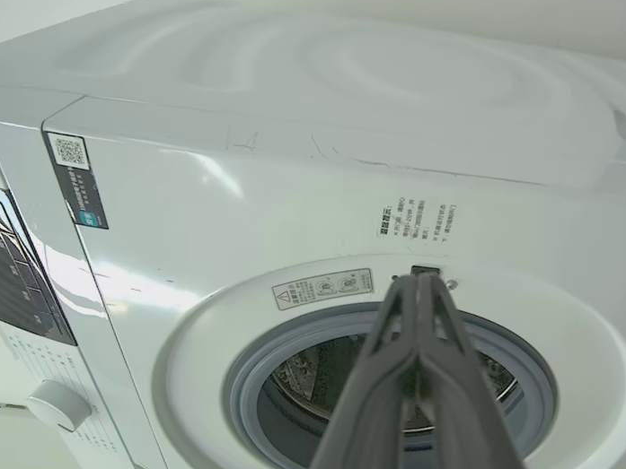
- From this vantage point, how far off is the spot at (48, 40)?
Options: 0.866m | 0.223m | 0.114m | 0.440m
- 0.440m
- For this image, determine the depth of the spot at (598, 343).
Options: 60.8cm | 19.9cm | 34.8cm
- 34.8cm
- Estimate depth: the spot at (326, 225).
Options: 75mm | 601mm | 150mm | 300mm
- 300mm
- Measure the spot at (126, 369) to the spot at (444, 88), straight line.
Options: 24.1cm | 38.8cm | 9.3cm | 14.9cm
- 38.8cm
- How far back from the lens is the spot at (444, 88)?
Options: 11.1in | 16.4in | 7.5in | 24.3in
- 16.4in
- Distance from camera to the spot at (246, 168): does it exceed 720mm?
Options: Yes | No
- No
